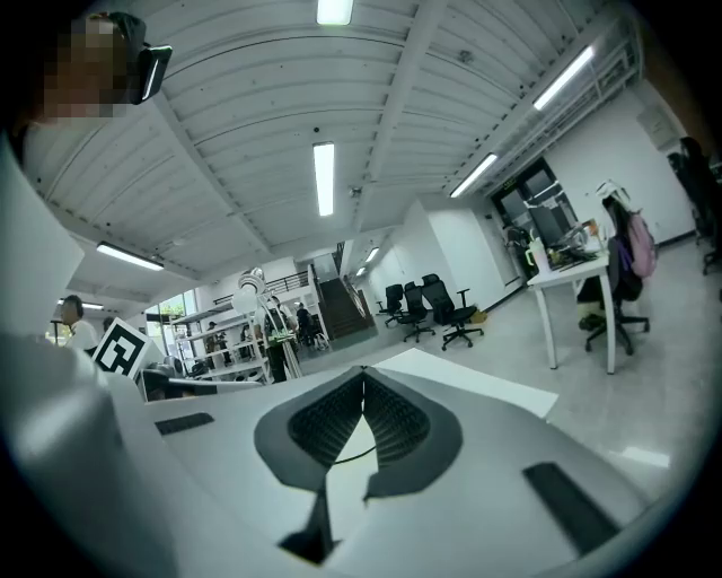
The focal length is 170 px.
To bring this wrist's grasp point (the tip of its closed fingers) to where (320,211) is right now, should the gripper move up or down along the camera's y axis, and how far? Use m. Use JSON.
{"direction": "up", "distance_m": 1.070}

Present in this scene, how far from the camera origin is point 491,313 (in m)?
2.898

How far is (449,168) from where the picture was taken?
263.5 centimetres

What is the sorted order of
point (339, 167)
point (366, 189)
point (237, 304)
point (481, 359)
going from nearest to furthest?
1. point (237, 304)
2. point (481, 359)
3. point (339, 167)
4. point (366, 189)

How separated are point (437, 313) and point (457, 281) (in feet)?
3.455

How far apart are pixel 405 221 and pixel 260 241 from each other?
318.6 cm

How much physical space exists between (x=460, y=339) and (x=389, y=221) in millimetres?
3059

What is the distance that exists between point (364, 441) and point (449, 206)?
4.197 metres

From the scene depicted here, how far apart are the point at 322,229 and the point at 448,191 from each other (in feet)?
9.525

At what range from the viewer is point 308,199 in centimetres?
245.0

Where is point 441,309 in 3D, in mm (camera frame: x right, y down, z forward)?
(1180, 379, 2375)

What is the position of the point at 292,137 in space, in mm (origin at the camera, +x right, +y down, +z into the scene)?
(-723, -1538, 1377)

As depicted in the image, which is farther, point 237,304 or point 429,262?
point 429,262

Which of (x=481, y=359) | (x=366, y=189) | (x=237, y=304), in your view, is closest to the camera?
(x=237, y=304)

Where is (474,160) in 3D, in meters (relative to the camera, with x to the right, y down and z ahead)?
(2.047, -2.252, 2.364)

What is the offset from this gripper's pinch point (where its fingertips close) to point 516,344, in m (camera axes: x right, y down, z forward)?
(1.808, 0.656, 1.419)

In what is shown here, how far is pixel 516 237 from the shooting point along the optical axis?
3.294 metres

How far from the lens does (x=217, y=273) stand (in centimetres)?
311.4

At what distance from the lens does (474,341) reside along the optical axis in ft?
7.018

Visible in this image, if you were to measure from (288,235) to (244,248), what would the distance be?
3.172 feet

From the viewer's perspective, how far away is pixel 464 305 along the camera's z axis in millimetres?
2393

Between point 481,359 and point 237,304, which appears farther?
point 481,359

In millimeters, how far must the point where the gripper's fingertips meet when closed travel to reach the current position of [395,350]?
3227

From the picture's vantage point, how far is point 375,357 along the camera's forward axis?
305.5 centimetres

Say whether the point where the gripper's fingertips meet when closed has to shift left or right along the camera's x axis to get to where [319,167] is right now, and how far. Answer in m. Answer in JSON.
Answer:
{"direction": "left", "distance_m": 0.418}

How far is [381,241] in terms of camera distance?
4892 mm
